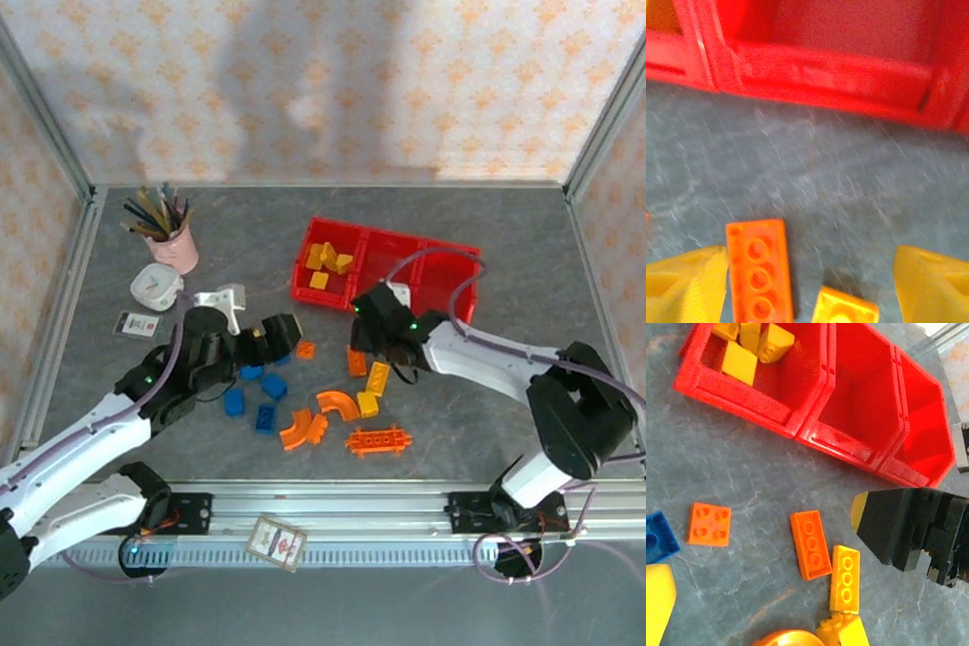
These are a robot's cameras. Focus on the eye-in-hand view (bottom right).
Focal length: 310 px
Compared with the jaws, the small orange square near 708,523 is off to the left.
The image puts the small orange square near 708,523 at a depth of 25.0 cm.
Compared with the fingertips, the red tray near 753,404 sits off to the side by 6.5 cm to the left.
